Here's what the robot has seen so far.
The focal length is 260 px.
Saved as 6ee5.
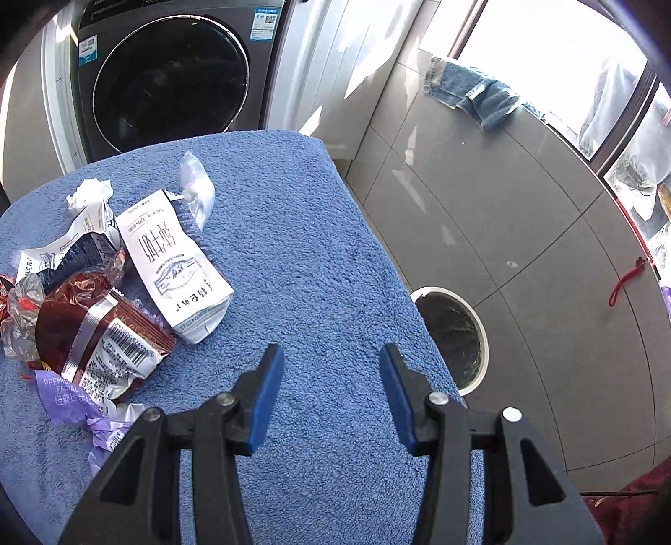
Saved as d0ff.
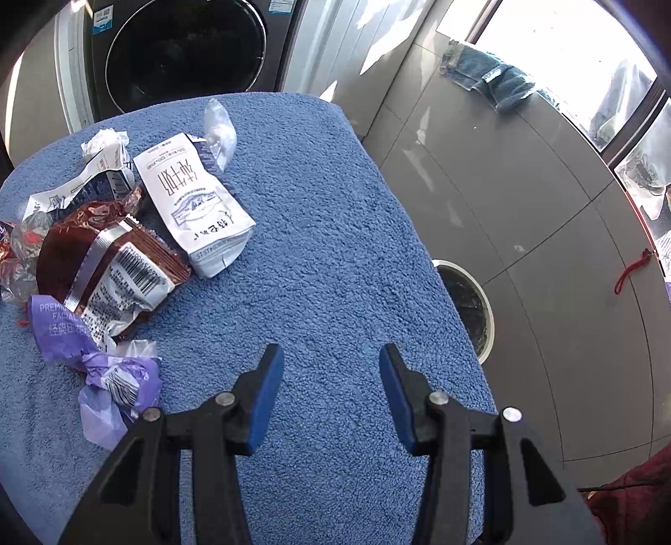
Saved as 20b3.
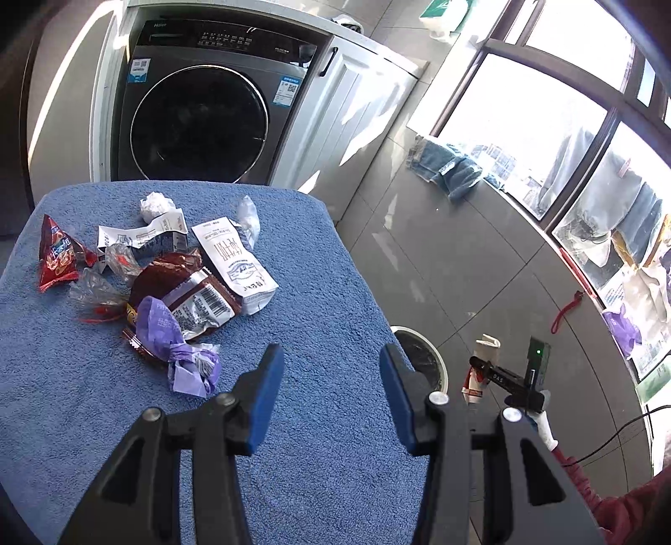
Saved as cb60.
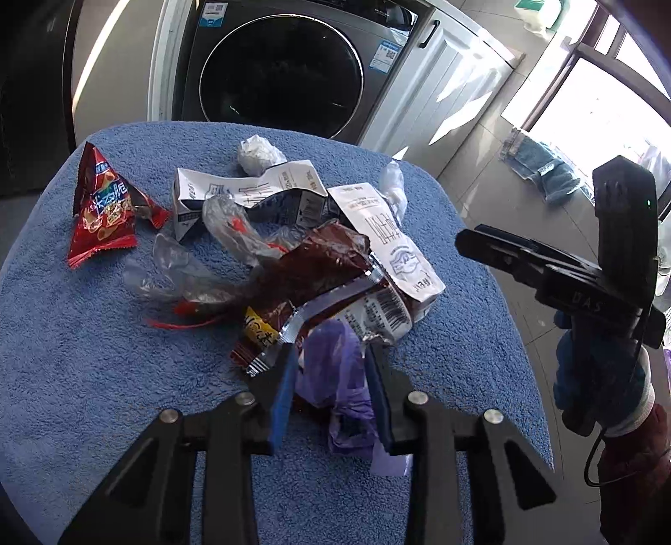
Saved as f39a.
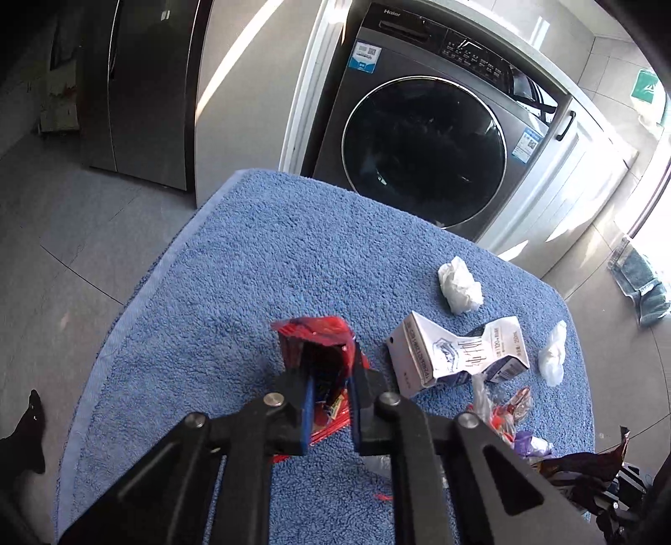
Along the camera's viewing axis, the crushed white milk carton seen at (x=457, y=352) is 16 centimetres out.
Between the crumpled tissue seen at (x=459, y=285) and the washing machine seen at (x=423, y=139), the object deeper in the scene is the washing machine.
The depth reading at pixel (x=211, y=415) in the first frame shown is 7 centimetres.
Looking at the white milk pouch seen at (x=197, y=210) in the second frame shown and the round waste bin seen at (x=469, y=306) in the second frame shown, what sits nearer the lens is the white milk pouch.
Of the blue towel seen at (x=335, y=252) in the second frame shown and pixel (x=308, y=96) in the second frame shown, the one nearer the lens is the blue towel seen at (x=335, y=252) in the second frame shown.
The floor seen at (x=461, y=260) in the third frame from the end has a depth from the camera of 71 centimetres.
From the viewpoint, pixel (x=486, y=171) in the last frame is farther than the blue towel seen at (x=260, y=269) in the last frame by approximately 38 centimetres.
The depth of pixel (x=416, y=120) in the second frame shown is 72 centimetres.
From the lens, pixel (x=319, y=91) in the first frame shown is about 70 centimetres away.
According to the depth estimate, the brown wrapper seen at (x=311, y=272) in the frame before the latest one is 14 centimetres from the camera.
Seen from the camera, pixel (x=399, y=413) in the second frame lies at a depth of 8 centimetres.
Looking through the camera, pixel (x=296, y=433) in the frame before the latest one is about 13 centimetres away.
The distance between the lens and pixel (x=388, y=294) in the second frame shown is 21 centimetres.
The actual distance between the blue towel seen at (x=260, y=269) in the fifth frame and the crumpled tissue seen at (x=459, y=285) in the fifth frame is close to 18 centimetres.
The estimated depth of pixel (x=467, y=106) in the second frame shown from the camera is 52 centimetres.
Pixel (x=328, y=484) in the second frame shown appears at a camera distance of 13 centimetres.
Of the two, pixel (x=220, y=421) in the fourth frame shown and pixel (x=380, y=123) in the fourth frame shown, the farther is pixel (x=380, y=123) in the fourth frame shown.
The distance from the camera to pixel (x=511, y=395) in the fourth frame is 21 centimetres.
